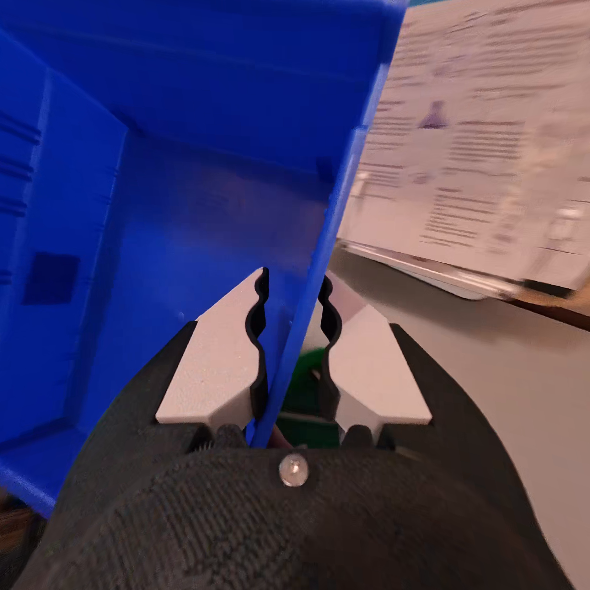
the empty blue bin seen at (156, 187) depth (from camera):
204 millimeters
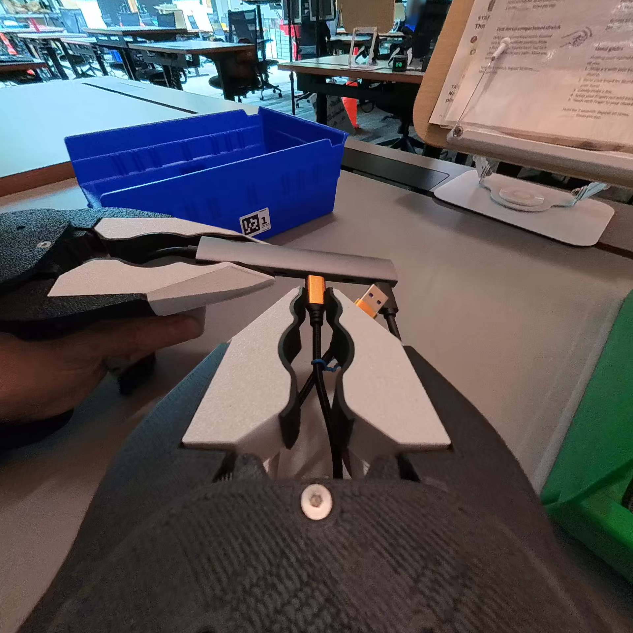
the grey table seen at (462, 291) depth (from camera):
289 millimeters
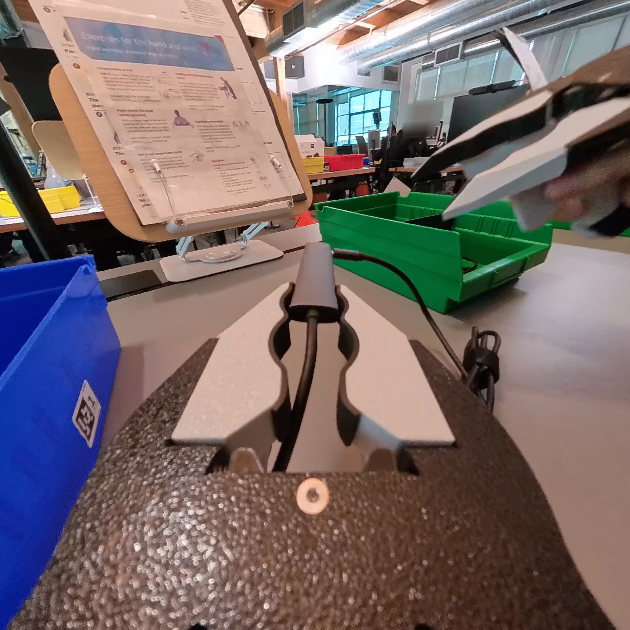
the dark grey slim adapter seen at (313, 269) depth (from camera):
144 millimeters
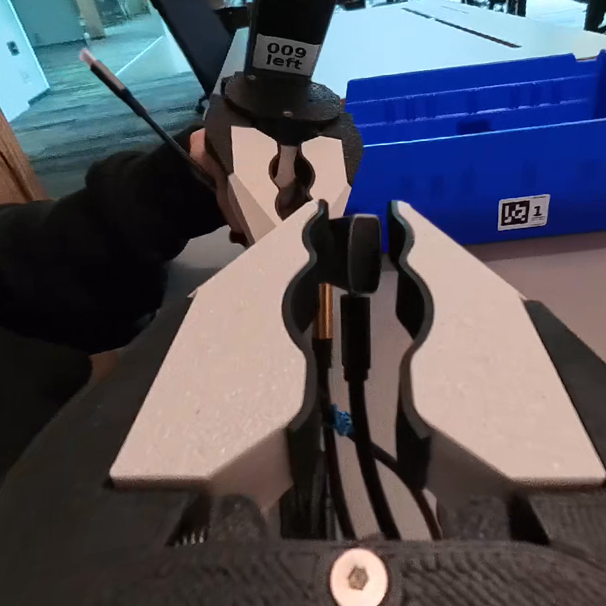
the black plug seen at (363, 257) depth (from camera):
129 millimeters
